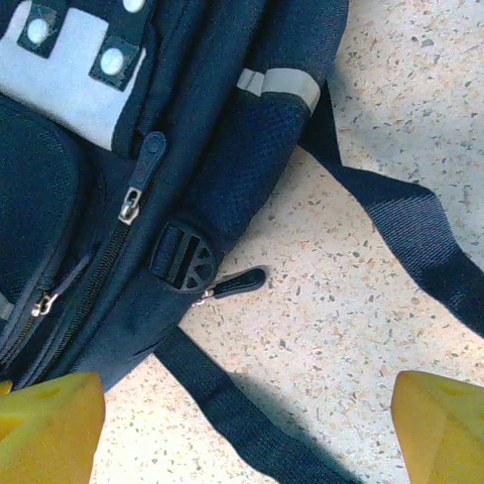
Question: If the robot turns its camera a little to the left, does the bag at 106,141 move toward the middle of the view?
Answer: yes

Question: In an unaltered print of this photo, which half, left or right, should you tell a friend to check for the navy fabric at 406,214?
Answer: right

